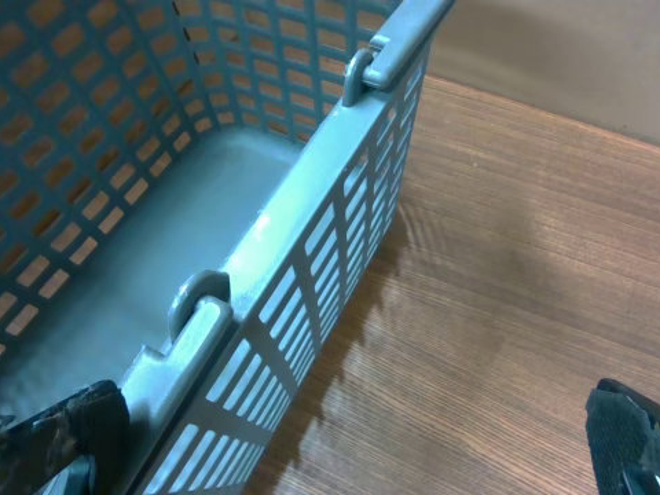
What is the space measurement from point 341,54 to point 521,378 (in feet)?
0.976

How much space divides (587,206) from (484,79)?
0.197 meters

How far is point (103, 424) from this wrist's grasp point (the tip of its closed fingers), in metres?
0.049

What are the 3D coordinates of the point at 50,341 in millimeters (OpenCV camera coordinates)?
(-242, 82, 403)

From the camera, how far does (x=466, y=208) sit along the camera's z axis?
0.450 metres

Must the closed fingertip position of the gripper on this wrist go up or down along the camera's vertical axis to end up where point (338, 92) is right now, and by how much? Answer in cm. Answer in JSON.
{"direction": "up", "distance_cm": 16.8}

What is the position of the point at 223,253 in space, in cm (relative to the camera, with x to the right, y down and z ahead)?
(-10.0, 0.6, 43.1)

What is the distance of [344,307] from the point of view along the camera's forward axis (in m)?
0.403

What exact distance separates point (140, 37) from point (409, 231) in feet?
0.960

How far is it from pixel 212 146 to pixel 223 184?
55mm

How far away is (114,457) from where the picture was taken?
0.300 ft

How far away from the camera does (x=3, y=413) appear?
0.374 metres

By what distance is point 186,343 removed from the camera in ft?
0.389

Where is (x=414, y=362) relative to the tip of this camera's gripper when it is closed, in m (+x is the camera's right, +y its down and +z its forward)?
(0.067, 0.065, 0.285)

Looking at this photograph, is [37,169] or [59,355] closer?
[37,169]

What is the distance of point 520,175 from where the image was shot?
1.516 ft

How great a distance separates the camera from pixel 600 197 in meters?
0.437

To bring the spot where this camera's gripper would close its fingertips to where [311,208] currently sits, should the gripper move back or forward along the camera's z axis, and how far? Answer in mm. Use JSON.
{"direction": "forward", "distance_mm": 60}

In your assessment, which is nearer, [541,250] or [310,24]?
[310,24]

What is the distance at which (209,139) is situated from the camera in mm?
497

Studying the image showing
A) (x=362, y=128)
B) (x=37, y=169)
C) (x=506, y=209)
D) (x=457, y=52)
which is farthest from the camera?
(x=457, y=52)

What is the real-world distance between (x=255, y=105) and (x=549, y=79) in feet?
1.050

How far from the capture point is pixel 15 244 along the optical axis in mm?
355

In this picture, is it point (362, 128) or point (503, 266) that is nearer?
point (362, 128)

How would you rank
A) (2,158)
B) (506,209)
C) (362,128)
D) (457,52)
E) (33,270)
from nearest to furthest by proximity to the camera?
(362,128) < (2,158) < (33,270) < (506,209) < (457,52)

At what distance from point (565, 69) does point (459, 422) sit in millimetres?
375

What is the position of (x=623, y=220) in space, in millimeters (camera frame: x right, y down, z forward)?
(292, -27, 421)
